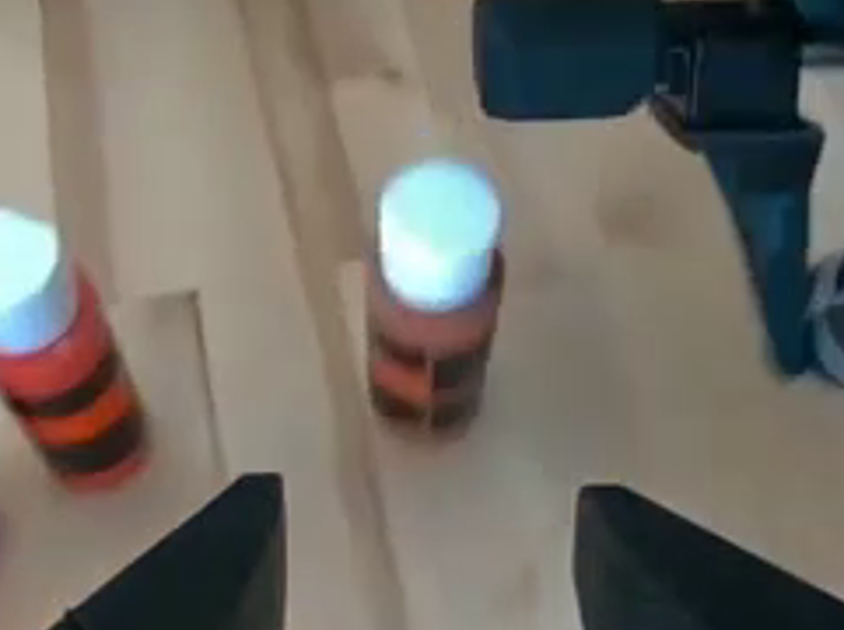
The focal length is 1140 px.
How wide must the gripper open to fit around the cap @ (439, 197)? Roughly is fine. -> about 1 in
